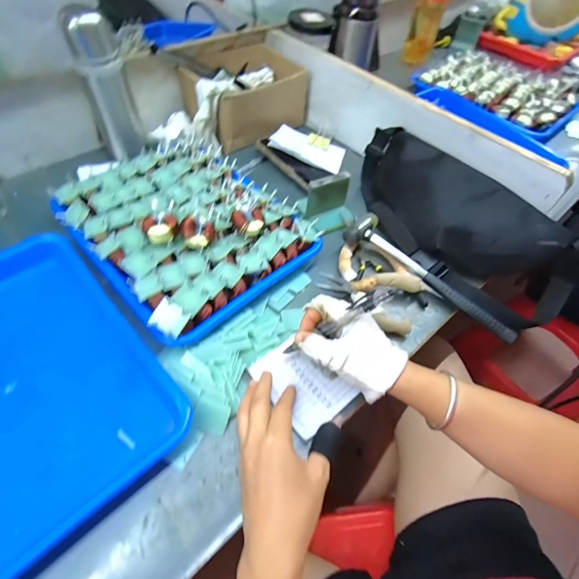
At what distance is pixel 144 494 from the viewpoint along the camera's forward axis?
0.297 meters

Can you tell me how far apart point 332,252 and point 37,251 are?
1.263 ft

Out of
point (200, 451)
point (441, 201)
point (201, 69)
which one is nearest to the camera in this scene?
point (200, 451)

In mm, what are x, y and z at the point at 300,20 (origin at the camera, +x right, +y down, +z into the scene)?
(21, -510, 640)

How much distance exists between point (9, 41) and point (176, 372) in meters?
0.519

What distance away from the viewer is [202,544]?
0.282 meters

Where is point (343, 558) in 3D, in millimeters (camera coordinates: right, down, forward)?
(77, 382, 480)

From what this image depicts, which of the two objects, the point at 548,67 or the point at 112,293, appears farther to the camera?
the point at 548,67

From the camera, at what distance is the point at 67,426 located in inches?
13.28

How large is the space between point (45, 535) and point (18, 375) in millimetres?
172

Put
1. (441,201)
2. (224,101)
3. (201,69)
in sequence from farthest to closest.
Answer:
(201,69), (224,101), (441,201)

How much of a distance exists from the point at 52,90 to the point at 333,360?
0.603 meters

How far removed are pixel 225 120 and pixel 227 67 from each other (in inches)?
6.53

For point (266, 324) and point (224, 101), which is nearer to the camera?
point (266, 324)

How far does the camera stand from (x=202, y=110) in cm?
54.9

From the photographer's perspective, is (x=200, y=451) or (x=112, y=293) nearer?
(x=200, y=451)

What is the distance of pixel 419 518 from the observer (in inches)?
18.68

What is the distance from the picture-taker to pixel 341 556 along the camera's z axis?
0.482 m

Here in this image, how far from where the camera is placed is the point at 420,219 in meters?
0.484

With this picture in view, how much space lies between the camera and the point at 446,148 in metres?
0.502

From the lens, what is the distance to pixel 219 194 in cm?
48.2

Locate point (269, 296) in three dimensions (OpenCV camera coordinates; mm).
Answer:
(-25, 9, 429)

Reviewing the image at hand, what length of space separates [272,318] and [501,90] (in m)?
0.769
